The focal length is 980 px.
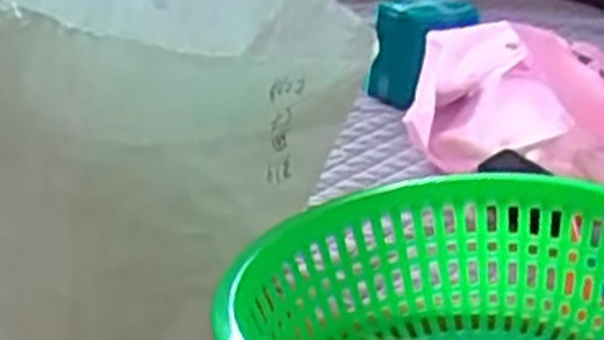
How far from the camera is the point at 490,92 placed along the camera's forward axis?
1280mm

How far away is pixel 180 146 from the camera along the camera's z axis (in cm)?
79.5

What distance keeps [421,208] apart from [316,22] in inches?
10.39

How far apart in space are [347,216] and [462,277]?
0.337 feet

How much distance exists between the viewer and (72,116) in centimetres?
76.7

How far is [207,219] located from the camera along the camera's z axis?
0.821m

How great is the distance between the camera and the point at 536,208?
0.740m

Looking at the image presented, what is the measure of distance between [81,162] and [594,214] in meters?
0.396

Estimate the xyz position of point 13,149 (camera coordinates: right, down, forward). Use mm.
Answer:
(-226, -16, 769)

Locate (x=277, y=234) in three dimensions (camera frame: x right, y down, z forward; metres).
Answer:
(-0.018, 0.047, 0.710)

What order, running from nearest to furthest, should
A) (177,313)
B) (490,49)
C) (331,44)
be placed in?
1. (177,313)
2. (331,44)
3. (490,49)

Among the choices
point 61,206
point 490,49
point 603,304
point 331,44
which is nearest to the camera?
point 603,304

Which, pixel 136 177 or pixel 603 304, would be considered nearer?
pixel 603 304

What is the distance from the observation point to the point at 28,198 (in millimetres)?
791

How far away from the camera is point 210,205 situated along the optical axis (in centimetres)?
82.3

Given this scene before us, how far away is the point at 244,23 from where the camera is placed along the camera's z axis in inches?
41.13

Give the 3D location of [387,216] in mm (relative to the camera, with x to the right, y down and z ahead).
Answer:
(65, 36, 753)

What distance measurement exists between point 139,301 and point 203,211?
0.107 m

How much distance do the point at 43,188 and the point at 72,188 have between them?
0.023m

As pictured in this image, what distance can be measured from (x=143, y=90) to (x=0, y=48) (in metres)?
0.118

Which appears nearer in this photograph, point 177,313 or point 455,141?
point 177,313

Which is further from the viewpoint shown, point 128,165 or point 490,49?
point 490,49

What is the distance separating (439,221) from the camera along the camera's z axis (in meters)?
0.761
